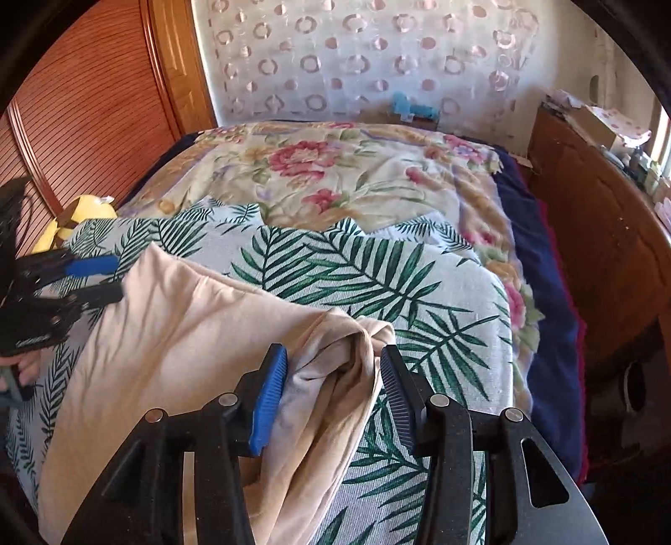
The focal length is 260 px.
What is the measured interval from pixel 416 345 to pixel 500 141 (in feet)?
6.15

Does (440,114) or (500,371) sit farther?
(440,114)

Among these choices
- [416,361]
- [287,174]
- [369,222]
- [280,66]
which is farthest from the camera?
[280,66]

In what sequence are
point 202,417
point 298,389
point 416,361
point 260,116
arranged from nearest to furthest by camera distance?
1. point 202,417
2. point 298,389
3. point 416,361
4. point 260,116

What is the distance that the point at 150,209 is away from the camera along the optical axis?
708 millimetres

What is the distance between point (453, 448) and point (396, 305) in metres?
0.12

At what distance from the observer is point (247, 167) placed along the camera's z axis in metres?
0.87

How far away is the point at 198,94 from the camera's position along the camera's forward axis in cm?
137.2

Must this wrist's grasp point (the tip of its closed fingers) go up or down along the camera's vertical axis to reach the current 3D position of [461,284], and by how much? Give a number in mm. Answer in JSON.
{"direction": "up", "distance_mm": 38}

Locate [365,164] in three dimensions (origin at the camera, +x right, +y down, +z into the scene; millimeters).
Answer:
(105, -417, 826)

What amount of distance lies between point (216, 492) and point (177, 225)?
0.28 metres

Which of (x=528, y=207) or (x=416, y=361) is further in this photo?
(x=528, y=207)

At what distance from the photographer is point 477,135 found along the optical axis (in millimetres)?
1345

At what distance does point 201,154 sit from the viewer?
0.93m

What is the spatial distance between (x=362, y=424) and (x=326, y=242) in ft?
0.47

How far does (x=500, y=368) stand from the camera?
136 millimetres

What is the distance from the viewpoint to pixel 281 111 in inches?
61.97

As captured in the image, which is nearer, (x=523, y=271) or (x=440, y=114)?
(x=523, y=271)

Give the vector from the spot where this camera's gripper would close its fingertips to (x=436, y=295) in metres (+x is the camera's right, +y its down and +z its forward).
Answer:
(0.068, -0.030, 0.041)

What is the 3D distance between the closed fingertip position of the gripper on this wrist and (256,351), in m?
0.05

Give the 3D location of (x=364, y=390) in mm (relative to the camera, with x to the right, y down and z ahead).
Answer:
(14, 51, 120)

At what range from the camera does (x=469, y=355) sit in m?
0.14

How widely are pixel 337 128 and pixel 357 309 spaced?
1092mm

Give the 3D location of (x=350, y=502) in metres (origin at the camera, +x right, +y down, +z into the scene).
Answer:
(0.008, 0.113, 0.101)

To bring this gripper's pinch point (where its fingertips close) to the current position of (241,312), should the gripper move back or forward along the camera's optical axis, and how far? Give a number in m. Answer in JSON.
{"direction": "forward", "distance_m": 0.023}

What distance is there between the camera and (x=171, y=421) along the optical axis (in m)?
0.07

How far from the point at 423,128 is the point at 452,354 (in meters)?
1.58
